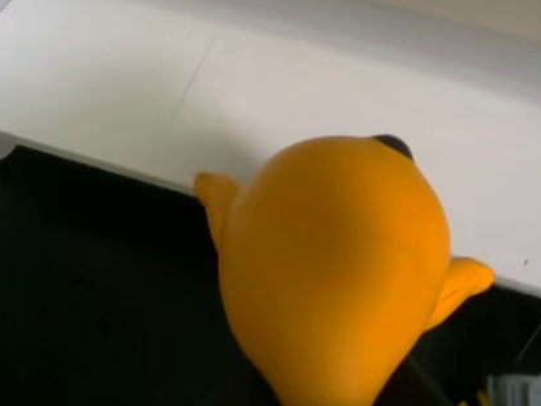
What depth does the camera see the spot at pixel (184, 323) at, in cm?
31.2 centimeters
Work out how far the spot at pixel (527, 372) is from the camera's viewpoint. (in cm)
29.4 centimeters
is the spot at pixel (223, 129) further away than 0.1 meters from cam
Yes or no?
yes
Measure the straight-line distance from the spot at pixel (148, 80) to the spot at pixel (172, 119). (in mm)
39 millimeters
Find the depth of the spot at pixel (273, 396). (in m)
0.065 meters
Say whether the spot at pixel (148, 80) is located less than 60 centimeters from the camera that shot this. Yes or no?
yes
